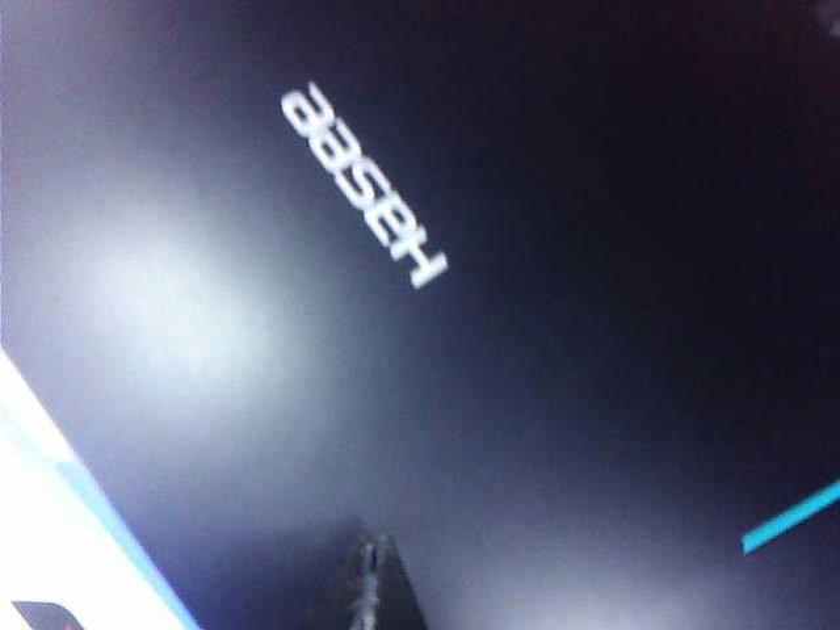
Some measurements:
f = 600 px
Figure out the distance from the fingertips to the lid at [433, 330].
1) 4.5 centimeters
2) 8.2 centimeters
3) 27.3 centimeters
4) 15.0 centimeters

1

